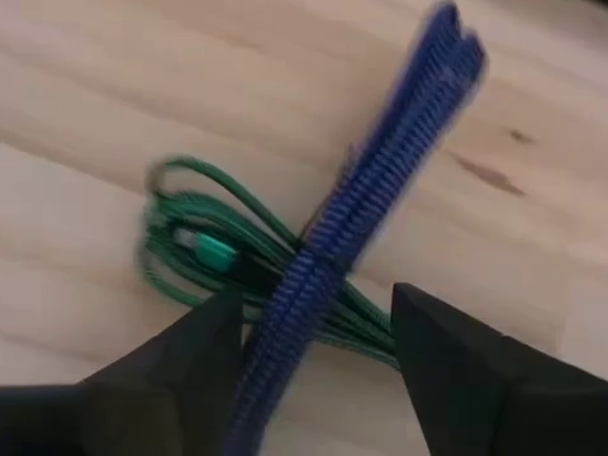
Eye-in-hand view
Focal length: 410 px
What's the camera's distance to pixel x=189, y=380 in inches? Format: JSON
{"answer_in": 2}
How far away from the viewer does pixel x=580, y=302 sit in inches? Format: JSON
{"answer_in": 6}
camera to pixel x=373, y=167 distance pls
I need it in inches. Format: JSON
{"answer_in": 4}
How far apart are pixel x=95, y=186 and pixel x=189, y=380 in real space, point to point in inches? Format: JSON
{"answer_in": 4}
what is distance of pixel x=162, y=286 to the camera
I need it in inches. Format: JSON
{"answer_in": 5}
